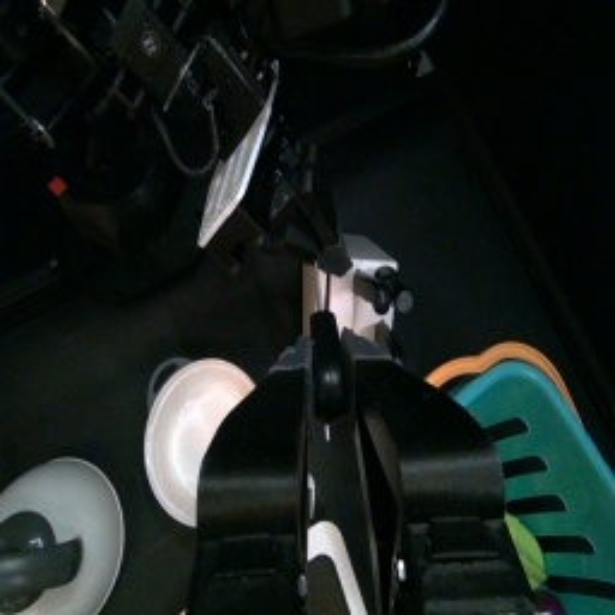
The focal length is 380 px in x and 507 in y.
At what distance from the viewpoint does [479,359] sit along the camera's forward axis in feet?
1.060

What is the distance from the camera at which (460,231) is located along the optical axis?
508 millimetres

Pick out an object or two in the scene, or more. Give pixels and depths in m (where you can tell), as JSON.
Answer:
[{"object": "white plate", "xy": [207, 421], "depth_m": 0.406}, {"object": "block", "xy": [363, 284], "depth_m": 0.301}, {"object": "cleaver", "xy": [241, 157]}]

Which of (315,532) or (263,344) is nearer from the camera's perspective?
(315,532)

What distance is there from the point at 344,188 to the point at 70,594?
0.438 metres

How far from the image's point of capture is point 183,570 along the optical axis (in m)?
0.379

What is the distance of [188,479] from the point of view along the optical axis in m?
0.392

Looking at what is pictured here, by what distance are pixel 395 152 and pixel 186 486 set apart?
41.6cm

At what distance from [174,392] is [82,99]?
8.43 inches

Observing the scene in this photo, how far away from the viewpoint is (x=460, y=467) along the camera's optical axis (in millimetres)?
73

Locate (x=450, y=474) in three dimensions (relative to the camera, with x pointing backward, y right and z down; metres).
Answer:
(-0.072, 0.027, 0.024)

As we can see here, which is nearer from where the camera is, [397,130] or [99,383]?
[99,383]

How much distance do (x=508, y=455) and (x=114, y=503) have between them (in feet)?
1.328

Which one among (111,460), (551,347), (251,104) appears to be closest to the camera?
(251,104)

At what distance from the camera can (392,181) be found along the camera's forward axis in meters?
0.518

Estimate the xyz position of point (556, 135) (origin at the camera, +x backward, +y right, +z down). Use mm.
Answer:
(-422, 279, -144)

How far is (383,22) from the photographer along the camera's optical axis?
580 millimetres

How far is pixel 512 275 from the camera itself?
49.8 cm
